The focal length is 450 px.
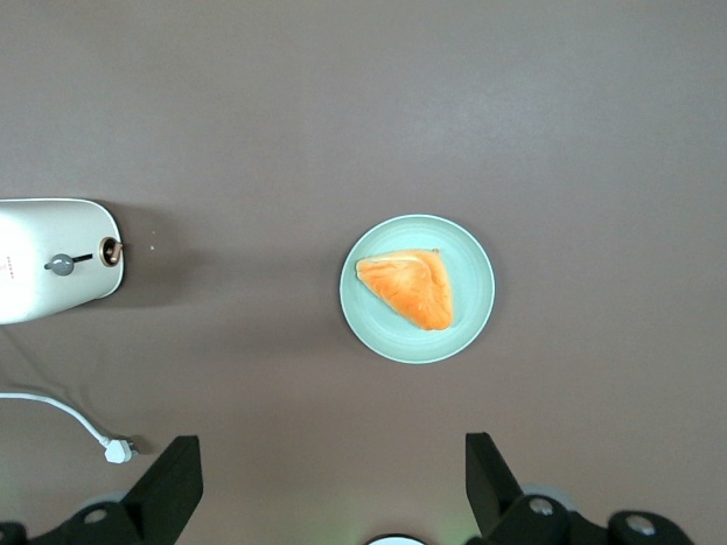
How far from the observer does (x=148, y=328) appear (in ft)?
2.117

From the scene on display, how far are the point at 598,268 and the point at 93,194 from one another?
26.89 inches

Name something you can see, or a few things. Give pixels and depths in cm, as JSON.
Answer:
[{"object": "button", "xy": [62, 264], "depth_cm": 48.3}, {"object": "toaster", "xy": [34, 258], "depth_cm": 47.1}]

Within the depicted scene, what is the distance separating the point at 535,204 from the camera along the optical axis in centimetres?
57.2

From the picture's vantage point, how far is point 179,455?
125mm

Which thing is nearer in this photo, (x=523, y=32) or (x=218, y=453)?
(x=523, y=32)

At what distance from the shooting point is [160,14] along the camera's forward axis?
56.3cm

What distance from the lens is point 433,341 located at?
23.72 inches

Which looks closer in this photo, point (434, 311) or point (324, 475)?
point (434, 311)

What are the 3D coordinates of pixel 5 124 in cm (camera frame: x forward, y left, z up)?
(60.4, 48.3, 20.0)

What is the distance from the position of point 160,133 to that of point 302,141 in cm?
19.0

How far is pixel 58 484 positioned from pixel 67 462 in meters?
0.044

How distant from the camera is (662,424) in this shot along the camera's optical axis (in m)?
0.614

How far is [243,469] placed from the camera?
0.677 m

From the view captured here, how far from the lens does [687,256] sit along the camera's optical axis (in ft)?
1.869

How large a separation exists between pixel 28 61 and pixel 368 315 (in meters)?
0.555

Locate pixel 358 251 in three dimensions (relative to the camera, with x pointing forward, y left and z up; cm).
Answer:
(58.8, 0.6, 2.7)
